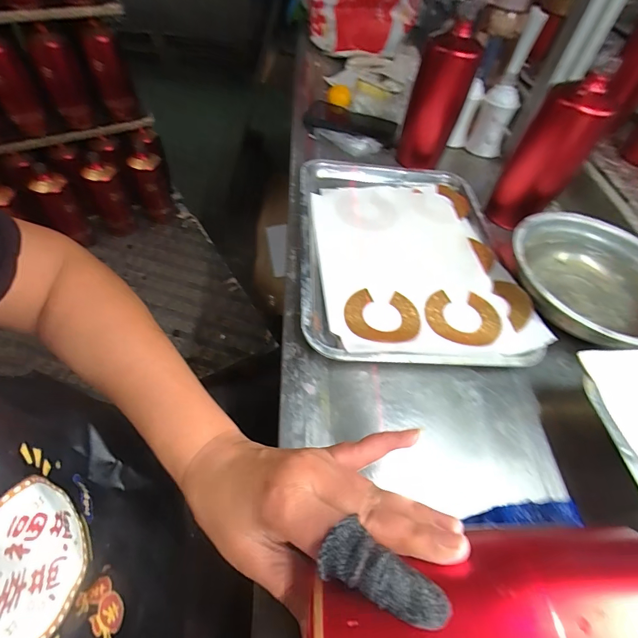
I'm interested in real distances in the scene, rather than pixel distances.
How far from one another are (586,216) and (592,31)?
0.263 metres

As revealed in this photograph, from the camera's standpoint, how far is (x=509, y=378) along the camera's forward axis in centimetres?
37.4

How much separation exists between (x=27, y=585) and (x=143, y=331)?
16.3 cm

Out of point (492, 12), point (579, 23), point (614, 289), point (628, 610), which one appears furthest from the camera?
point (492, 12)

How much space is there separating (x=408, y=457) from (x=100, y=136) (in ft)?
3.470

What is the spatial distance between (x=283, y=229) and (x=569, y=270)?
0.944m

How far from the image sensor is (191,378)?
279 mm

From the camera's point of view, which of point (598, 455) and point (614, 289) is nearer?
point (598, 455)

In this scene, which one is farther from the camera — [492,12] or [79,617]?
[492,12]

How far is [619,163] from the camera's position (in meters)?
0.653

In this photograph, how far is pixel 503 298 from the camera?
1.411ft

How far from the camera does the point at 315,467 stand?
0.683 ft

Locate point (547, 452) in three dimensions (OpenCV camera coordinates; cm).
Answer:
(21.2, 12.4, 34.1)

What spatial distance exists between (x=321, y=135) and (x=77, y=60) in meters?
0.637

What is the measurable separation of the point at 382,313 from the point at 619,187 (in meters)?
0.500

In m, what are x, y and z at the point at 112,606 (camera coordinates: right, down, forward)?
(-0.125, 0.174, 0.222)

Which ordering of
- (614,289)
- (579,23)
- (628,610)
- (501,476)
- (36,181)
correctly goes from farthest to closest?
1. (36,181)
2. (579,23)
3. (614,289)
4. (501,476)
5. (628,610)

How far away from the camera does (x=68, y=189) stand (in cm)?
89.1

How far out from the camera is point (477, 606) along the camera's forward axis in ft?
0.578

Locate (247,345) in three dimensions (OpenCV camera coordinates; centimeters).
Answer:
(-15.7, 5.9, 80.6)

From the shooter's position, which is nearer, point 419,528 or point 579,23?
point 419,528

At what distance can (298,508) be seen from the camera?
188 millimetres

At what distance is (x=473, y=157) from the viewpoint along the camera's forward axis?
2.192 ft
